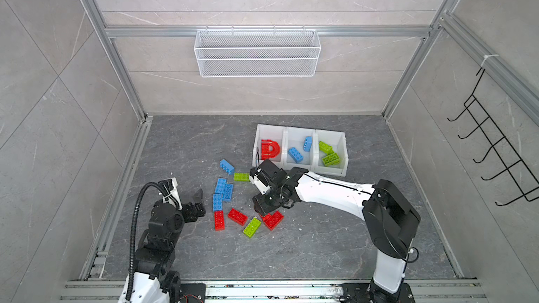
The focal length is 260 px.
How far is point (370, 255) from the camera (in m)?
0.834
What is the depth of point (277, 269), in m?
0.805
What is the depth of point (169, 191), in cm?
68.8
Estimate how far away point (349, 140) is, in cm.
114.5
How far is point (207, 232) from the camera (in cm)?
87.7
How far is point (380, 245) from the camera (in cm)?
51.0
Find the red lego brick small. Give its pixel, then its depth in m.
(239, 217), 0.891 m
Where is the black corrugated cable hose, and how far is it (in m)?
(154, 184), 0.623 m
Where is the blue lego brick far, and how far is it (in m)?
(228, 168), 1.011 m
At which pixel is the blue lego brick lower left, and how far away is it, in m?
(218, 197), 0.939 m
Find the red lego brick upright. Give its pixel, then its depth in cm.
(219, 217), 89.4 cm
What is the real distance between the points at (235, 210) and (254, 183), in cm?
15.3
